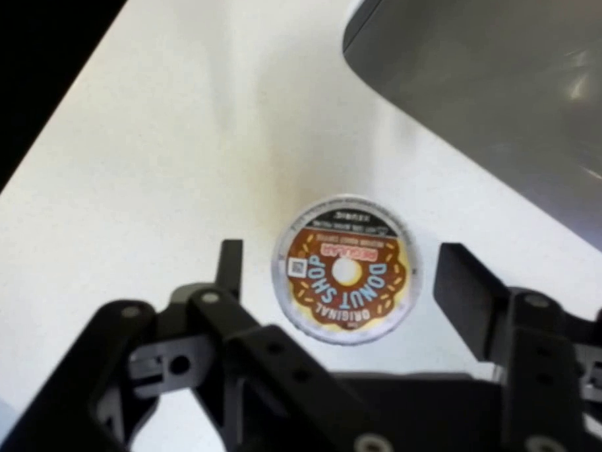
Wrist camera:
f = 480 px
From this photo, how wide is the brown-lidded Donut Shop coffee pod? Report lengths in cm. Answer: 4.8 cm.
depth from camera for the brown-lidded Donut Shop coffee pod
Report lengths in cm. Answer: 15.8 cm.
